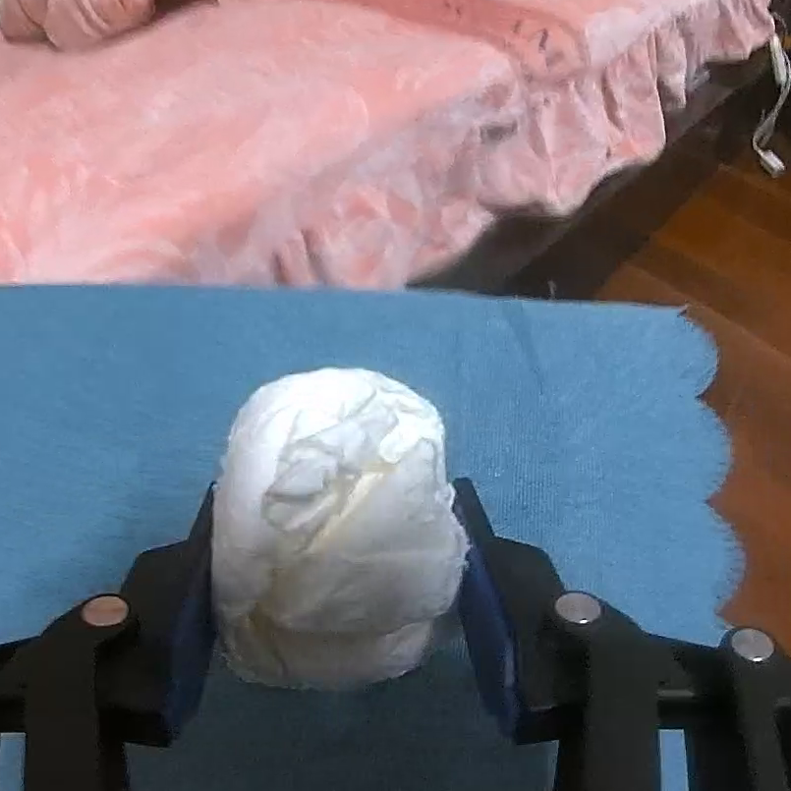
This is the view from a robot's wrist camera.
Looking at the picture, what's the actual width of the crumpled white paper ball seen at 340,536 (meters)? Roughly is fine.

Something like 0.04 m.

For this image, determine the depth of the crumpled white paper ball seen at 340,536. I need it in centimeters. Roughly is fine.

The crumpled white paper ball seen at 340,536 sits about 9 cm away.

